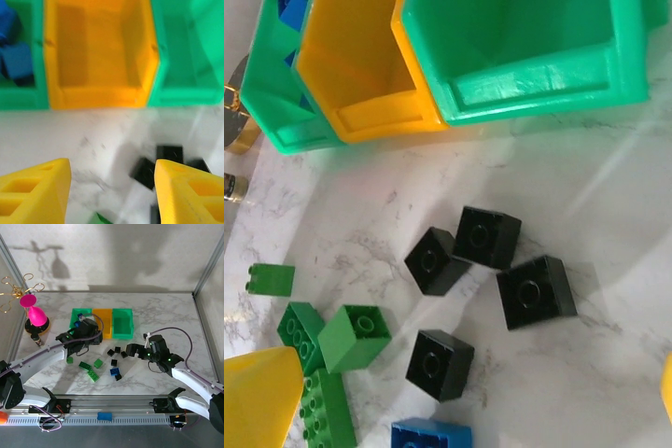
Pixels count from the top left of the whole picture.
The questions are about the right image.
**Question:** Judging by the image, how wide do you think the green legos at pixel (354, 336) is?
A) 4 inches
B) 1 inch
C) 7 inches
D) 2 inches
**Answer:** D)

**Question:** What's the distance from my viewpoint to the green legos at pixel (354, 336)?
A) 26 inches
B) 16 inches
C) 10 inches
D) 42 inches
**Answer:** C)

